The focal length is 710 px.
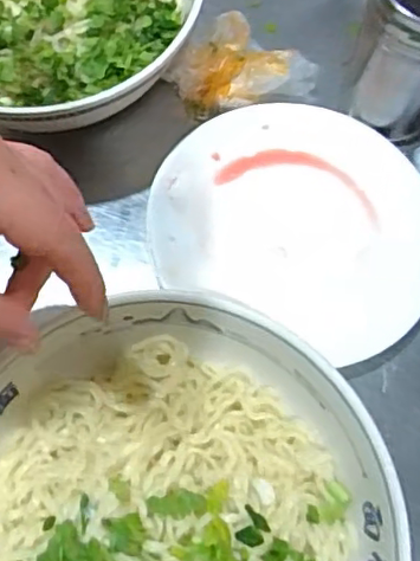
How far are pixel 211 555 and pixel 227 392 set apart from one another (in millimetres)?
77

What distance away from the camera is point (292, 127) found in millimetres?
470

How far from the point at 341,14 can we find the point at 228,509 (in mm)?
364

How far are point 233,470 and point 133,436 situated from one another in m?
0.05

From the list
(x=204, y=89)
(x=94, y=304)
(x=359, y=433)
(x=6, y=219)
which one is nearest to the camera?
(x=6, y=219)

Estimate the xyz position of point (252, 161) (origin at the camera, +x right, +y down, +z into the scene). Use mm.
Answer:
(27, -78, 464)

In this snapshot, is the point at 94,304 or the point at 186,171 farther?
the point at 186,171

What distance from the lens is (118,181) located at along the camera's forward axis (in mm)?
494

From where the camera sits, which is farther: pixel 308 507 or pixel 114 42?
pixel 114 42

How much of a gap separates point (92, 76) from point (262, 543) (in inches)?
10.81

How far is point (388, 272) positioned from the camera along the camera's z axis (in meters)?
0.44

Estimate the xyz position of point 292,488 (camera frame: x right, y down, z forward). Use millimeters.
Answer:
(37, 96, 351)

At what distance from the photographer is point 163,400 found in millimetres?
355

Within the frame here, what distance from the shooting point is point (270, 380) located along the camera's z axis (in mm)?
369

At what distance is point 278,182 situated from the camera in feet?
1.51

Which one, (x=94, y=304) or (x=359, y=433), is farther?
(x=359, y=433)

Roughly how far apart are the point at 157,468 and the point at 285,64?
10.41 inches

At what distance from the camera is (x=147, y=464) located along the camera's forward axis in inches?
13.67

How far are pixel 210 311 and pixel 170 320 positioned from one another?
0.076 ft

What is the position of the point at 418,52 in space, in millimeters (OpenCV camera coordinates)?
(113, -124, 389)

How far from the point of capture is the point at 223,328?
0.36m

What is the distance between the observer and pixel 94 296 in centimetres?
27.6

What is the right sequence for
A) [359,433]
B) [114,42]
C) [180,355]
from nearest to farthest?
[359,433] < [180,355] < [114,42]
